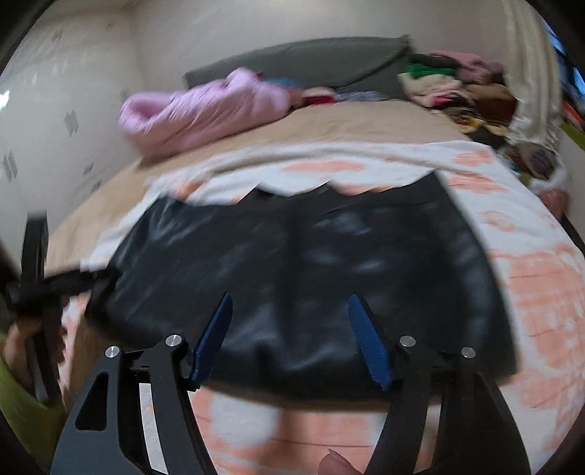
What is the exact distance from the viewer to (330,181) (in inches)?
15.84

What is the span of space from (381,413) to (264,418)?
0.292 ft

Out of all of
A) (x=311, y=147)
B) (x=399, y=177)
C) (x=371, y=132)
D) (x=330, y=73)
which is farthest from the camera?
(x=330, y=73)

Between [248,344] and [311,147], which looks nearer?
[248,344]

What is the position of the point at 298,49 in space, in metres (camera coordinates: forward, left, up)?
(1.373, -0.065, 1.605)

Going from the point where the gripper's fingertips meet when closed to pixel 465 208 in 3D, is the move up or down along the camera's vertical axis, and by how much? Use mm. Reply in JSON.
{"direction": "up", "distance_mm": 86}

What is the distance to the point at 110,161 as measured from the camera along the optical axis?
5.332ft

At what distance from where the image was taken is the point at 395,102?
48.11 inches

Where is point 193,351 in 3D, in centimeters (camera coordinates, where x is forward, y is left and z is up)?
(6.5, 3.4, -3.9)

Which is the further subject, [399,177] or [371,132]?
[371,132]

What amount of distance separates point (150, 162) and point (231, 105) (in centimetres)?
57.0

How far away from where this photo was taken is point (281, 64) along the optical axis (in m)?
1.47

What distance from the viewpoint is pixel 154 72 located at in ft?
5.56

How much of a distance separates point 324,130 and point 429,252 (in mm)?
686

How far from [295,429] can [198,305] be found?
0.14 m

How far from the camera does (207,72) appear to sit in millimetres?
1594

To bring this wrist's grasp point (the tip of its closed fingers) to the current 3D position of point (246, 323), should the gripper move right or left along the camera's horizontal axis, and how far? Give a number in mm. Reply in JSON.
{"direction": "left", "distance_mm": 36}

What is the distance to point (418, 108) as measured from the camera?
1023mm

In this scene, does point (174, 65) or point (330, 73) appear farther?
point (174, 65)

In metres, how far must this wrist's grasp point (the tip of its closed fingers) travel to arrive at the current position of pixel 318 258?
0.08

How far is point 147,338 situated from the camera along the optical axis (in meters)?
0.17

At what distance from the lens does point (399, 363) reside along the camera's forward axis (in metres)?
0.06

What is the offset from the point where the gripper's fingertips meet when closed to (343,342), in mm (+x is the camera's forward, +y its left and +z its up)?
(10, -35, -35)

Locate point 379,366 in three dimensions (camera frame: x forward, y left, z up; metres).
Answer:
(0.066, -0.032, -0.046)

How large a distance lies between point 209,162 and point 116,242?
1.145ft

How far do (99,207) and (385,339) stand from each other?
101.5 centimetres

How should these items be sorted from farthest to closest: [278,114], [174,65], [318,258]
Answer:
[174,65] → [278,114] → [318,258]
